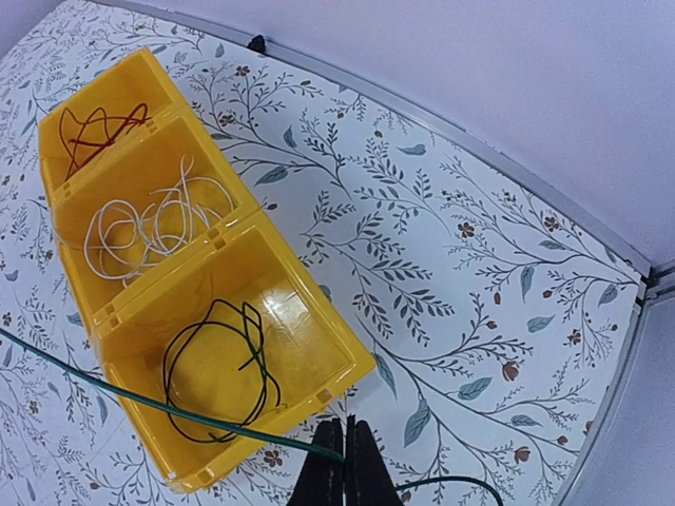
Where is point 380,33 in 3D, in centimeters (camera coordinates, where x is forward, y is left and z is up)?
(31.3, -4.1, 21.7)

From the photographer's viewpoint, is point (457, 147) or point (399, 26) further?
point (457, 147)

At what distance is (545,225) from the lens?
305 mm

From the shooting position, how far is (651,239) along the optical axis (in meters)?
0.284

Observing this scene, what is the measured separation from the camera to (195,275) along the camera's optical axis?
0.215 meters

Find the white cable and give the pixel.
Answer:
(148, 227)

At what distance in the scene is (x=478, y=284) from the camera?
0.287 m

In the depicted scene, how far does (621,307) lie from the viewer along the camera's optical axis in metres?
0.277

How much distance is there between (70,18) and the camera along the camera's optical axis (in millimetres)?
456

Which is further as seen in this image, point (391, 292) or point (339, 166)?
point (339, 166)

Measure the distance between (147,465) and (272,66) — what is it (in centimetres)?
42.2

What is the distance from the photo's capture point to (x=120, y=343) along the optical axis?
8.35 inches

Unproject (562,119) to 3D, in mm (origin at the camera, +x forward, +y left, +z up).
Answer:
(265, -200, 117)

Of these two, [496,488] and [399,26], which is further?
[399,26]

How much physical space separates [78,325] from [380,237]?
11.57 inches

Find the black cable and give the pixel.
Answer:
(216, 358)

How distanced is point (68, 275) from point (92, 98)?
17.9 centimetres

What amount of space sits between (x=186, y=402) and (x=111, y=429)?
0.085 metres

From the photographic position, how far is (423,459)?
9.49 inches
